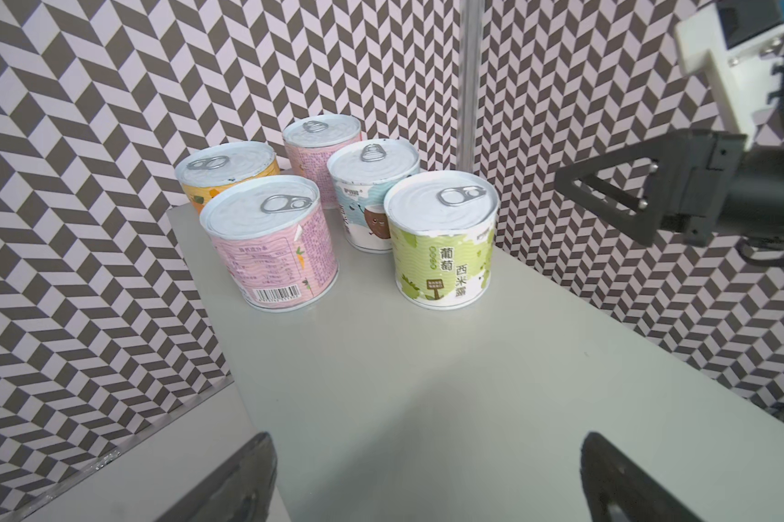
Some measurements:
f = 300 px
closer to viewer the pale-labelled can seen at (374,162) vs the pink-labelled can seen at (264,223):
pink-labelled can
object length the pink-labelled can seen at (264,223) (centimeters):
10
